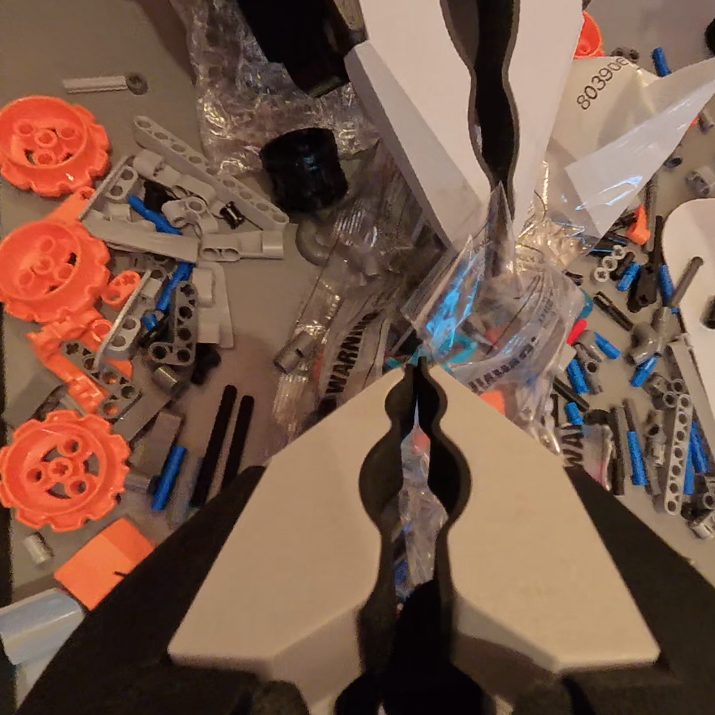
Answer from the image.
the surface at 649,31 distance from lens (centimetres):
29
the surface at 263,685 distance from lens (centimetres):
6
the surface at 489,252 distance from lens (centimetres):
14
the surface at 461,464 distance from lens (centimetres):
9
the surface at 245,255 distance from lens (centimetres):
22
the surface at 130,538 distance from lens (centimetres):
18
